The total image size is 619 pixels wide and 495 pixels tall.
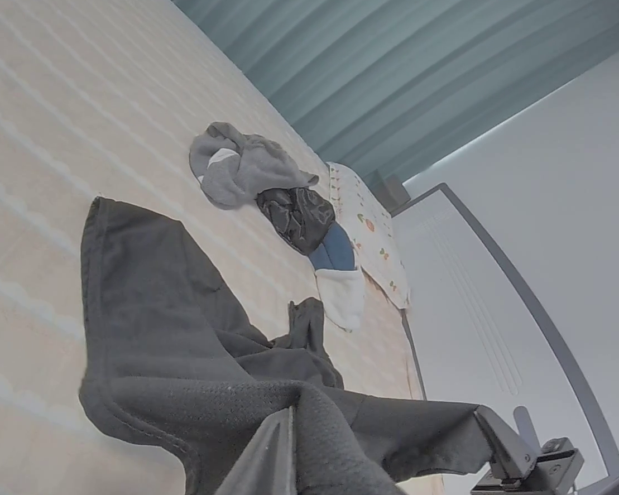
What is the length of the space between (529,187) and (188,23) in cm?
159.3

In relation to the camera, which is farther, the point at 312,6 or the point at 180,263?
the point at 312,6

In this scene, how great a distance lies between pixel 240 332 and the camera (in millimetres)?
358

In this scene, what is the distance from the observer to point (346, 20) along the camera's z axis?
1275 millimetres

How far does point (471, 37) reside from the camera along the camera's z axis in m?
1.265

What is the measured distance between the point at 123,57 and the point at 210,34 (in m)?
1.154

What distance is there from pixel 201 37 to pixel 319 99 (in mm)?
730

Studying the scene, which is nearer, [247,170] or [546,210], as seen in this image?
[247,170]

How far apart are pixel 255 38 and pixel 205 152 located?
1.255 meters

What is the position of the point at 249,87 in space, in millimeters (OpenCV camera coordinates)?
(-247, -678, 1119)

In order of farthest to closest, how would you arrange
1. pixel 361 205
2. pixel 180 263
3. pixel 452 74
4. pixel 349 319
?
pixel 452 74 → pixel 361 205 → pixel 349 319 → pixel 180 263

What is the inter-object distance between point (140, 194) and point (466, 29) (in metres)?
1.790

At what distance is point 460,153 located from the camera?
1597 millimetres

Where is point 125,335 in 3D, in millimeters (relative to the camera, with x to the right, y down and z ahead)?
(-165, 77, 223)

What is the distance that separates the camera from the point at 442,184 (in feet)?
4.788

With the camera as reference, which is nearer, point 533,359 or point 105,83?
point 105,83

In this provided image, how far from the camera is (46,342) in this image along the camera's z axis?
0.574 feet

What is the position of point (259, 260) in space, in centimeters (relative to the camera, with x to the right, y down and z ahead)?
(-8.9, 2.3, 50.5)

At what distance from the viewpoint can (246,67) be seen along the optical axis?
1421 mm

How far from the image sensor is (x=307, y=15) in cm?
126.6

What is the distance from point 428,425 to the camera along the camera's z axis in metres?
0.209

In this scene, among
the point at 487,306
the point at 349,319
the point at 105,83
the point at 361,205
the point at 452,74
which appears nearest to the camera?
the point at 105,83

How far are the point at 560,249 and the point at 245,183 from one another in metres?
1.005
